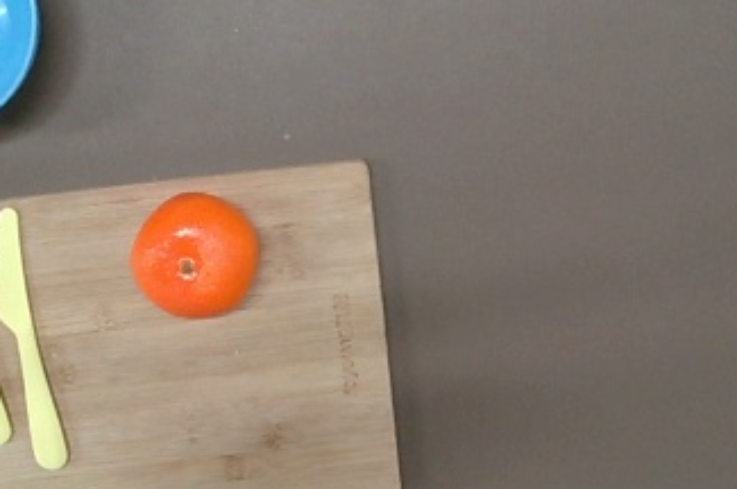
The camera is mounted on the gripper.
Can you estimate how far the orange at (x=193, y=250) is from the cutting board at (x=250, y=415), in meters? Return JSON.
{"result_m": 0.134}
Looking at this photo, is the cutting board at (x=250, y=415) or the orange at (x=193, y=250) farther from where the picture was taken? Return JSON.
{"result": "cutting board"}
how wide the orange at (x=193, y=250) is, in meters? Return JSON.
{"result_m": 0.072}
